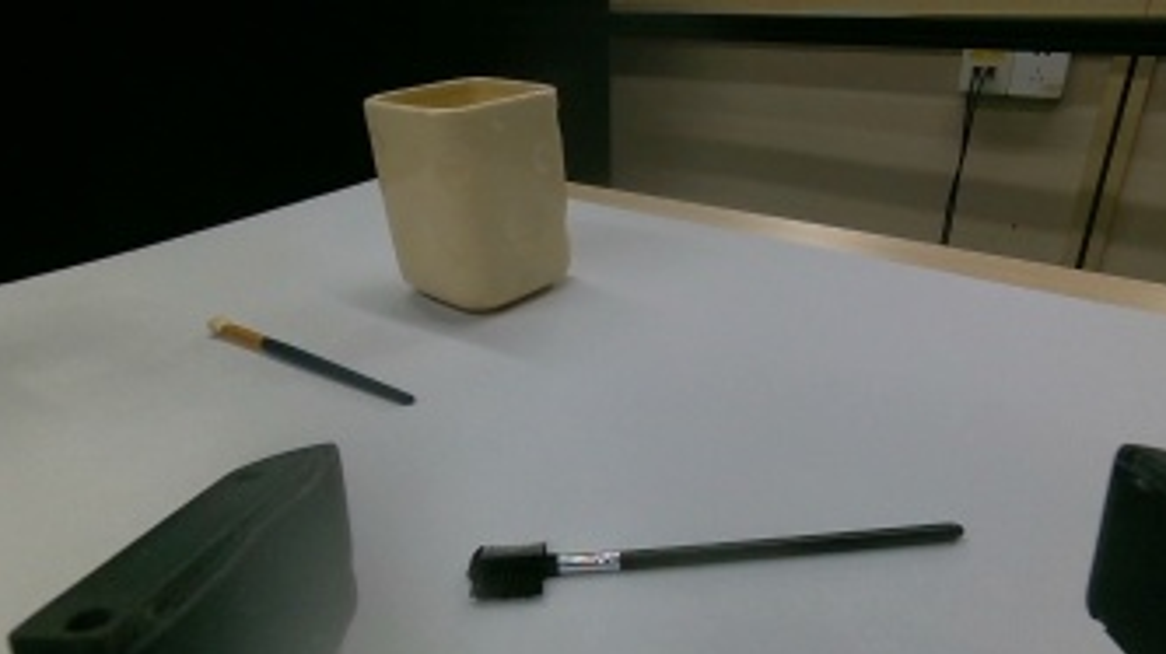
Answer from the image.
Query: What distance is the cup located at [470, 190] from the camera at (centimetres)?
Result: roughly 38.4 cm
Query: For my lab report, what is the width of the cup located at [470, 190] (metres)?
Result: roughly 0.100 m
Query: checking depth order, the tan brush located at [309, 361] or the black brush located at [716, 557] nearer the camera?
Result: the black brush
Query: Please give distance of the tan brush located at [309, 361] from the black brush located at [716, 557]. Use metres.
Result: roughly 0.242 m
